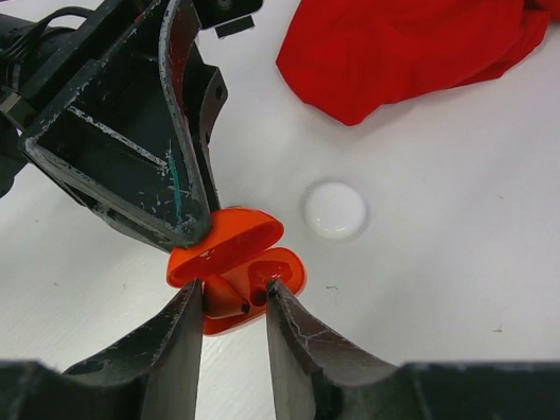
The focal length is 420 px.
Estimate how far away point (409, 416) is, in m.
0.034
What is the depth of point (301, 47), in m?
0.383
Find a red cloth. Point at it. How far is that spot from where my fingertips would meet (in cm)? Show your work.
Where the fingertips would meet: pixel (234, 288), depth ≈ 14.9 cm
Red cloth: pixel (365, 48), depth ≈ 35.0 cm
Forward = object depth - fingertip depth = 35.0 - 14.9 = 20.1 cm
Right of the fingertips ≈ 10.9 cm
Down from the fingertips ≈ -18.1 cm
Straight-line distance = sqrt(forward^2 + right^2 + down^2) = sqrt(20.1^2 + 10.9^2 + (-18.1)^2) = 29.2 cm
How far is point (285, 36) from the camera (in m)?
0.416
